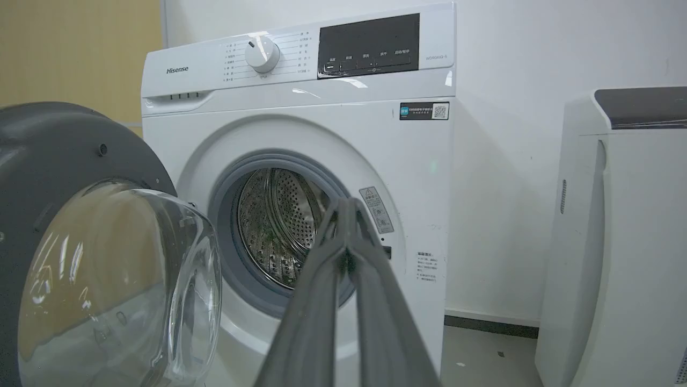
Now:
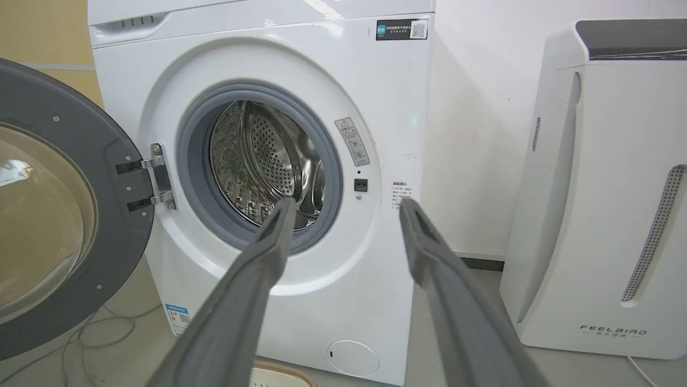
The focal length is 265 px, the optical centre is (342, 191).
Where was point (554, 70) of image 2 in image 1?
[576, 135]
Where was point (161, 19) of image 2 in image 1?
[205, 95]
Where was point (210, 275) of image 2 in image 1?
[228, 334]
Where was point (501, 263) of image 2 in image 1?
[535, 329]
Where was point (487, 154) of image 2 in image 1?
[512, 212]
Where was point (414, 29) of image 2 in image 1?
[436, 110]
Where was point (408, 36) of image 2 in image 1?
[430, 117]
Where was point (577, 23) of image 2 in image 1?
[596, 92]
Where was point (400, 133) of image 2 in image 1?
[424, 204]
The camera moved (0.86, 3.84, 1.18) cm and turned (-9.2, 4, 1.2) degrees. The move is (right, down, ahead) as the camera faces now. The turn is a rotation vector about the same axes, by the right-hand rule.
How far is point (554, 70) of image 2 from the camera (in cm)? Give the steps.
In image 1: (576, 135)
Lens distortion: too large to triangulate
Estimated depth ≈ 52.7 cm
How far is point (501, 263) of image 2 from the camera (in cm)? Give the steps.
In image 1: (535, 329)
Lens distortion: small
With the camera's turn undone = (535, 329) rotated by (9.2, -4, -1.2) degrees = (499, 271)
Shift in y = 271 − 263 = 8 px, too small to triangulate
Estimated depth ≈ 93.8 cm
